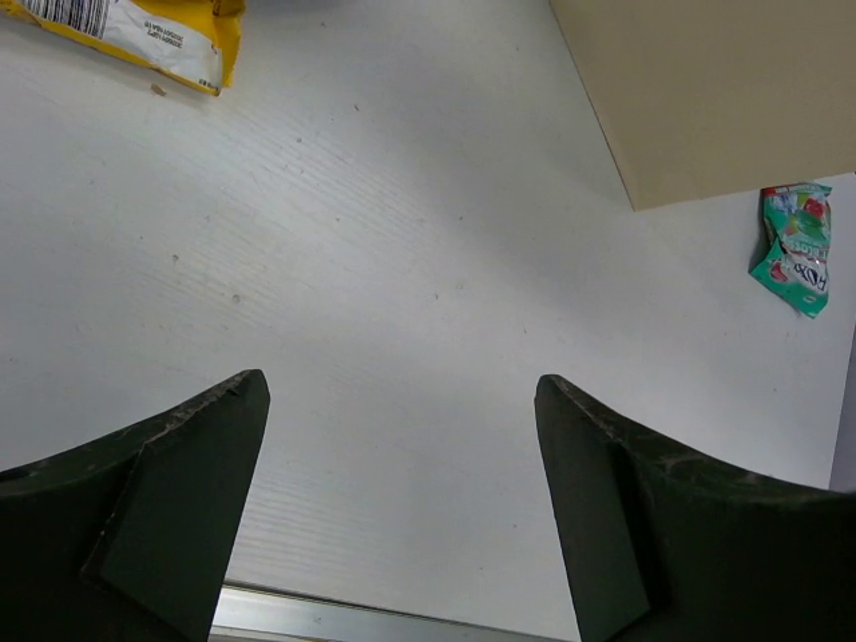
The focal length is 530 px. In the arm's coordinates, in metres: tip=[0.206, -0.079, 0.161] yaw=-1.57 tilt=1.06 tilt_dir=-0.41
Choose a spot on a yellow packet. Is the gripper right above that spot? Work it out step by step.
Yellow packet: at (147, 34)
Going straight down, the gripper lands at: (242, 367)
Gap right in the picture: about -0.051 m
Gap up in the picture: about 0.147 m
Picture right, in the arm's axes = (cos(yaw), sin(yaw)) = (cos(-1.57), sin(-1.57)) = (0.001, -1.000)
Picture up, in the arm's axes = (-sin(yaw), cos(yaw)) = (1.000, 0.001)
Move = gap right * picture right + gap up * picture up = -0.051 * (0.001, -1.000) + 0.147 * (1.000, 0.001) = (0.147, 0.051) m
New position = tip + move = (0.206, -0.079) + (0.147, 0.051) = (0.353, -0.028) m
Distance to move = sqrt(0.147^2 + 0.051^2) = 0.156 m
Lined up (within 0.02 m)? 0.156 >= 0.02, so no
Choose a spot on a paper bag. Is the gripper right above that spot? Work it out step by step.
Paper bag: at (722, 80)
Going straight down, the gripper lands at: (242, 367)
Gap right in the picture: about 0.276 m
Gap up in the picture: about 0.187 m
Picture right, in the arm's axes = (cos(yaw), sin(yaw)) = (cos(-1.57), sin(-1.57)) = (0.001, -1.000)
Picture up, in the arm's axes = (-sin(yaw), cos(yaw)) = (1.000, 0.001)
Move = gap right * picture right + gap up * picture up = 0.276 * (0.001, -1.000) + 0.187 * (1.000, 0.001) = (0.187, -0.276) m
New position = tip + move = (0.206, -0.079) + (0.187, -0.276) = (0.393, -0.355) m
Distance to move = sqrt(0.187^2 + (-0.276)^2) = 0.333 m
Lined up (within 0.02 m)? 0.333 >= 0.02, so no
